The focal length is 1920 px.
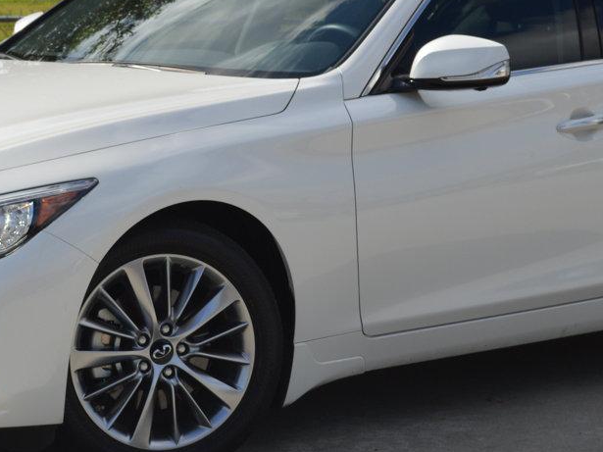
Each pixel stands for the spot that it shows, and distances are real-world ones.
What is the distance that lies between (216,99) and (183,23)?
90 cm

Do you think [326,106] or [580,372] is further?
[580,372]

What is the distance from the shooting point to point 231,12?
6764 millimetres

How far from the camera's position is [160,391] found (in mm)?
5852

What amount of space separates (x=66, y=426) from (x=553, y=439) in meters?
1.74

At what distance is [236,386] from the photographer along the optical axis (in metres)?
5.94

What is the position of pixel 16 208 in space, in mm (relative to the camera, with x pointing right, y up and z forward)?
(-818, 51, 5501)

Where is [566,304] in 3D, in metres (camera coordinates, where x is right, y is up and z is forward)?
(0.93, -0.28, 6.77)

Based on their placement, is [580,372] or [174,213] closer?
[174,213]

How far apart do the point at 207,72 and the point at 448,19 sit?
0.86 meters

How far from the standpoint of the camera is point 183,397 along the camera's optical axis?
233 inches

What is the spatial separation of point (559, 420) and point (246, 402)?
1334mm

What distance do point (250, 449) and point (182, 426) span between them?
0.43 m

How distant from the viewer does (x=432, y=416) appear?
680cm

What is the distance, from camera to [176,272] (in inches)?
230

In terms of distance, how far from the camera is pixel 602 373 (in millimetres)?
7506

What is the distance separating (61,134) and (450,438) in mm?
1746

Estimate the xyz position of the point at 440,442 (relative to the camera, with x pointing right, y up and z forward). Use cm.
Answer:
(46, -72, 641)

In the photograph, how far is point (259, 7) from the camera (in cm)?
671

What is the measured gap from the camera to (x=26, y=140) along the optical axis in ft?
18.6
